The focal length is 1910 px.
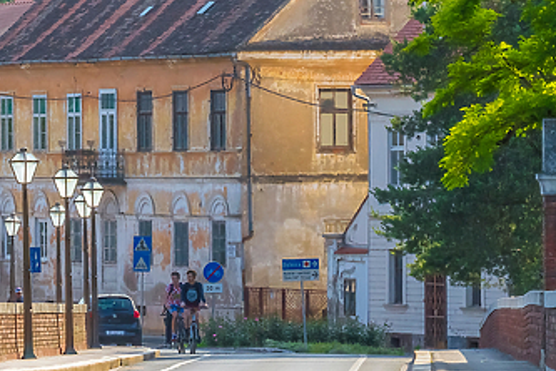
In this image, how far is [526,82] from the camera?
84.5 ft

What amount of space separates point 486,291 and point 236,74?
38.8 ft

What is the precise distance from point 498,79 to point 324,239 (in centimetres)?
3812

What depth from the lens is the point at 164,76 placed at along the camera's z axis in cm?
6605

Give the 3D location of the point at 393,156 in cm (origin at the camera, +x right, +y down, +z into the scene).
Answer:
(364, -92, 6046)

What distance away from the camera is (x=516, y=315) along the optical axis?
30517 millimetres

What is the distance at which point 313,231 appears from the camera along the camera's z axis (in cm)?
6362

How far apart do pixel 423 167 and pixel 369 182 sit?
45.3 feet

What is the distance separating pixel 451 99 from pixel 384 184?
1337 inches

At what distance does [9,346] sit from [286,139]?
91.0 feet

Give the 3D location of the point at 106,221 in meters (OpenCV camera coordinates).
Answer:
(-6.27, 1.31, 69.54)

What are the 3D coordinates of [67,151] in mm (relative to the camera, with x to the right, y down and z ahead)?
(-7809, -1271, 70755)

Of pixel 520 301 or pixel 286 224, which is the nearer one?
pixel 520 301

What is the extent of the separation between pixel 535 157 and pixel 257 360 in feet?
29.3

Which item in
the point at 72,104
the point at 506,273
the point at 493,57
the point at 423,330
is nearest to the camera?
the point at 493,57

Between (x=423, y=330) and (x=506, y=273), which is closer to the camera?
(x=506, y=273)

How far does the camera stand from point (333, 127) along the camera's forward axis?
211 feet

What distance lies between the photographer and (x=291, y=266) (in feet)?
171

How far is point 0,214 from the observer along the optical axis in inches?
2942

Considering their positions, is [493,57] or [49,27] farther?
[49,27]

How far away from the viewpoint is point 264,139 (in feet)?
208

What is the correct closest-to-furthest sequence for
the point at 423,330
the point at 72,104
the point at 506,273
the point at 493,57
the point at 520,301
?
the point at 493,57 < the point at 520,301 < the point at 506,273 < the point at 423,330 < the point at 72,104

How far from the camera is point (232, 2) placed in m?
65.2
